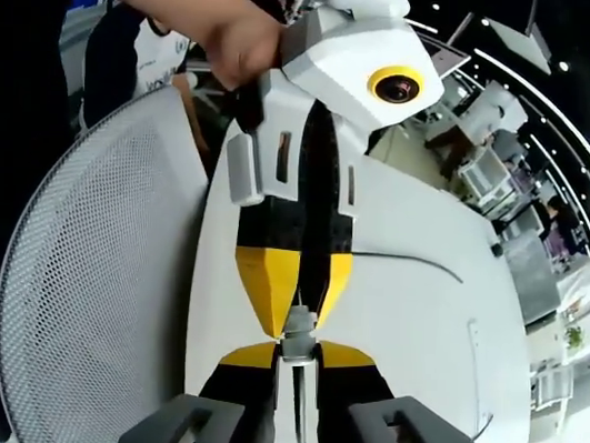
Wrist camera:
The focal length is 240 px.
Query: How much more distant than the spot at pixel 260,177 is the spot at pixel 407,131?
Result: 3.217 m
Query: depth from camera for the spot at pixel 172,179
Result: 0.258 m
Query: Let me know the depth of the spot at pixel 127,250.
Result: 0.185 m
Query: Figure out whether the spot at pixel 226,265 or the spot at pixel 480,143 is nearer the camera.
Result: the spot at pixel 226,265
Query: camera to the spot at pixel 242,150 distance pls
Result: 0.097 m
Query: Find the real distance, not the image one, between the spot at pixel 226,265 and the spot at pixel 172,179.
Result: 0.127 m
